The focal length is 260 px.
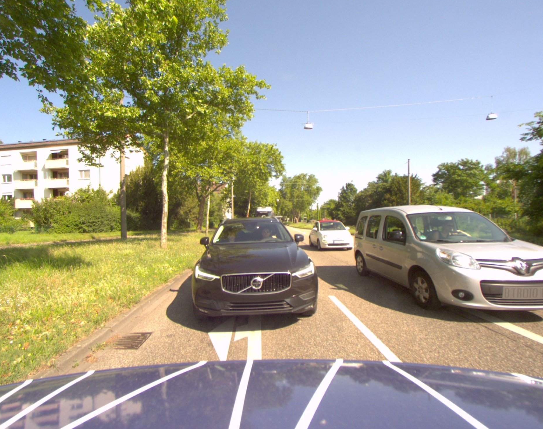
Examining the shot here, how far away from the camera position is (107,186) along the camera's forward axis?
115ft

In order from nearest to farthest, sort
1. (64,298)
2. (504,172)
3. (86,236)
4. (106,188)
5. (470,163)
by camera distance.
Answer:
1. (64,298)
2. (504,172)
3. (86,236)
4. (106,188)
5. (470,163)

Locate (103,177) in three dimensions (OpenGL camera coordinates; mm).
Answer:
(-23017, 5005, -34527)

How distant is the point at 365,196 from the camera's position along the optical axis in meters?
56.5

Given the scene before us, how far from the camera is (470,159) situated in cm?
5139

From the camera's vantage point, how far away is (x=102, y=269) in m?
7.12

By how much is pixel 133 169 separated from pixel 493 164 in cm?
6714

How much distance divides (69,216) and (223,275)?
93.4 ft

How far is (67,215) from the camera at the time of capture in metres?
24.1

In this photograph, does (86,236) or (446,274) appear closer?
(446,274)

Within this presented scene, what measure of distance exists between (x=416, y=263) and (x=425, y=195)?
4861cm

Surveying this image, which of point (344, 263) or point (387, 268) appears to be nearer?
point (387, 268)

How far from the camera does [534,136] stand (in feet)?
61.8

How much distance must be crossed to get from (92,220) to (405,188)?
45351 mm

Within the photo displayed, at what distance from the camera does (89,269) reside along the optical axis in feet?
25.1

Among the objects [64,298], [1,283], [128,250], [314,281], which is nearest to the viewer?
[314,281]

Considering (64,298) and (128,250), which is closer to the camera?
(64,298)

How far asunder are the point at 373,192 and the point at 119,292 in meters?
54.1

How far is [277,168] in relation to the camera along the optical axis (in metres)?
28.8

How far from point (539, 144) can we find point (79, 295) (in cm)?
2788

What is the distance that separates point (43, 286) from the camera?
5.61 meters

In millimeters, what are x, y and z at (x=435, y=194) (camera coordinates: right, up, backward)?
(26411, 3107, -45853)

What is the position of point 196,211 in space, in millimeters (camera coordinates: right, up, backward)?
(-13650, 443, -46426)
